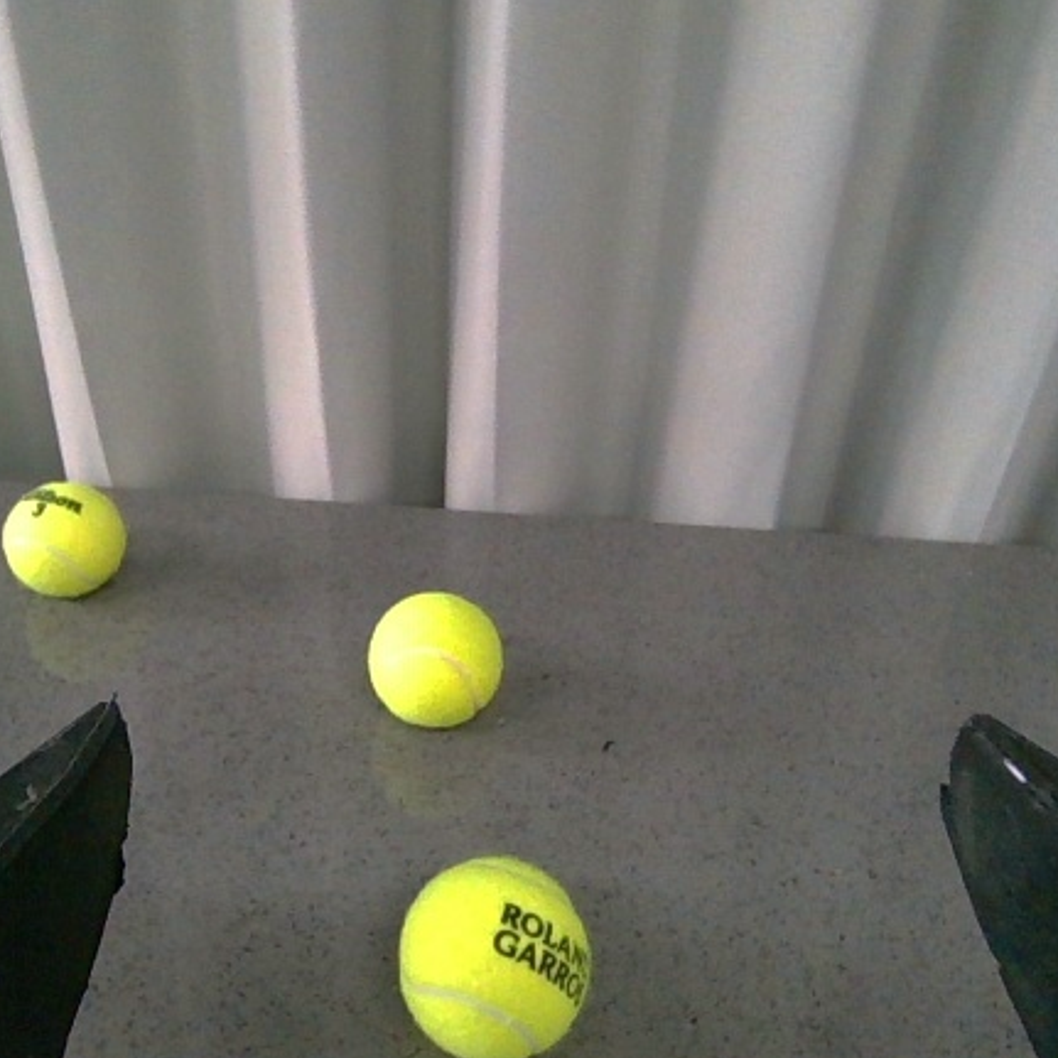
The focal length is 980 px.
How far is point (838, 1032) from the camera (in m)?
0.362
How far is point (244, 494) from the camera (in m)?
0.713
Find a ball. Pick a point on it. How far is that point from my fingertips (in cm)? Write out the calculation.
Where the fingertips would meet: at (519, 737), depth ~ 10.0 cm
Ball: at (494, 946), depth ~ 32.0 cm
Forward = object depth - fingertip depth = 32.0 - 10.0 = 22.0 cm
Right of the fingertips ~ 0.9 cm
Down from the fingertips ~ 11.8 cm
Total distance = sqrt(forward**2 + right**2 + down**2) = sqrt(22.0**2 + 0.9**2 + 11.8**2) = 25.0 cm
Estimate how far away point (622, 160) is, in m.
0.597
